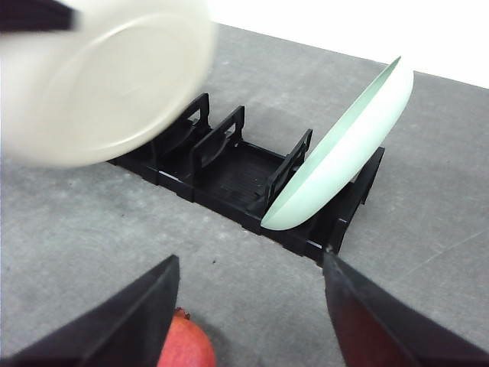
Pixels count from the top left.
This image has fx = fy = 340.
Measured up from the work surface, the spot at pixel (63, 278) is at 0.0 cm.
